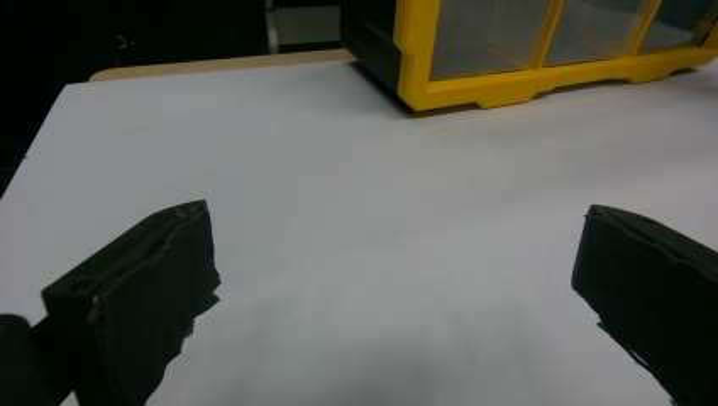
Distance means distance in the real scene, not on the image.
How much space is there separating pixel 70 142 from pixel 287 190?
16.3 cm

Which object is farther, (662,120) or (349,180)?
(662,120)

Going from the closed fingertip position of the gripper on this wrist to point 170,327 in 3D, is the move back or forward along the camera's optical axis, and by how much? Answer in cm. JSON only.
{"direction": "back", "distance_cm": 4.2}

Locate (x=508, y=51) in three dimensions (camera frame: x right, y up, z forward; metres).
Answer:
(0.125, 0.127, 0.306)

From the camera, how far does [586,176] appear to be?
24.4 cm

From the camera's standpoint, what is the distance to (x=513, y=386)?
0.136 meters

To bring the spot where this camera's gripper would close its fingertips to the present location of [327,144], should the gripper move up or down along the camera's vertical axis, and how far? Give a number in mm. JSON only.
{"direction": "up", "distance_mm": 49}

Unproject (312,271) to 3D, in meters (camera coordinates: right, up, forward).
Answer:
(-0.022, -0.032, 0.174)

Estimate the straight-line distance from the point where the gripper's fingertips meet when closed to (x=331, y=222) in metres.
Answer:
0.091

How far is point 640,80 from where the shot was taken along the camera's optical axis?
1.237ft

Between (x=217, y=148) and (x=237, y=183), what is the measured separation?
0.149ft

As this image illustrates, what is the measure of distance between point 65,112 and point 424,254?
0.972ft

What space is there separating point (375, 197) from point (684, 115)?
30.9 cm

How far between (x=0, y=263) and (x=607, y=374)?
0.878 ft

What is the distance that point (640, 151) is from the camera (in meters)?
0.273

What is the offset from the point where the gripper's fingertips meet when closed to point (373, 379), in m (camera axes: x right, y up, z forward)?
(-0.004, -0.058, 0.023)

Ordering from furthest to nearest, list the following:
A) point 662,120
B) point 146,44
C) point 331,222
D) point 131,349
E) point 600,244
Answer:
point 146,44
point 662,120
point 331,222
point 600,244
point 131,349

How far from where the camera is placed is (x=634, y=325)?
2.91 inches

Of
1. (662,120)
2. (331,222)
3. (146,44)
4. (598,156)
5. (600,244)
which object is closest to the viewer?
(600,244)

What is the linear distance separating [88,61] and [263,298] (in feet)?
4.427

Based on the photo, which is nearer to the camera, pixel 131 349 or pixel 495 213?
pixel 131 349

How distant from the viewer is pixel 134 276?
6.1 centimetres

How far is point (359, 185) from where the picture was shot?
8.94 inches

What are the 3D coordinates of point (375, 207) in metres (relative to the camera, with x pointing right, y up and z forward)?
(0.009, -0.002, 0.212)

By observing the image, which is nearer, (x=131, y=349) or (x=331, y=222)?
(x=131, y=349)

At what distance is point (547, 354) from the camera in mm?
146

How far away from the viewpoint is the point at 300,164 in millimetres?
242
